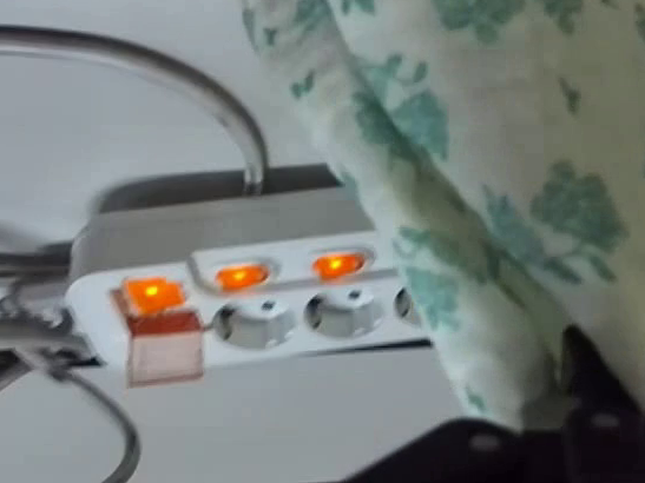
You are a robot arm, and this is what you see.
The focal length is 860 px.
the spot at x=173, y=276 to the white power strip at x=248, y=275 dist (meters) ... 0.03
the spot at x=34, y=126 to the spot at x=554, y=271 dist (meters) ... 0.29
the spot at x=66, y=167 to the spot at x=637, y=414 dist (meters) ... 0.32
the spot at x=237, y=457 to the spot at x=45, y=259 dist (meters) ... 0.21
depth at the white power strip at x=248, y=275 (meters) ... 0.39
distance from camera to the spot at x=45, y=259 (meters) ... 0.44
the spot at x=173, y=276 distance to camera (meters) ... 0.39
